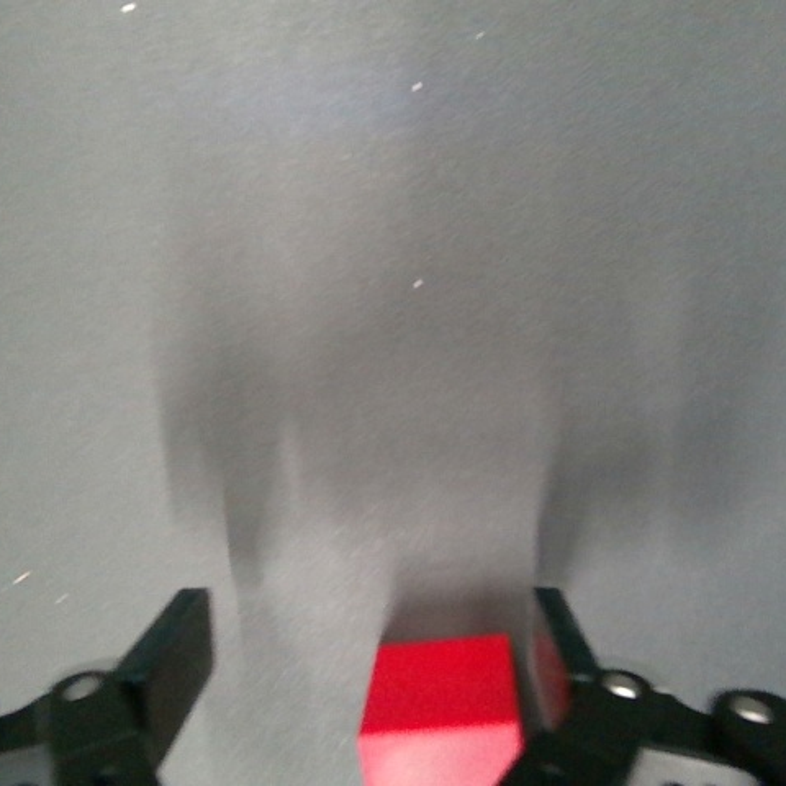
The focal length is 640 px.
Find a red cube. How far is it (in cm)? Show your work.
Pixel: (439, 721)
Endpoints: (364, 710), (518, 710)
Size in the image = 518 − 364 = 154 px
Actual size ≈ 3.4 cm
Distance = focal length × actual size / size in the image = 640 × 3.4 / 154 = 14.1 cm
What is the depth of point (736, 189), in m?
0.14
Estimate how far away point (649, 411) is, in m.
0.15
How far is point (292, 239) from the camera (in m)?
0.15
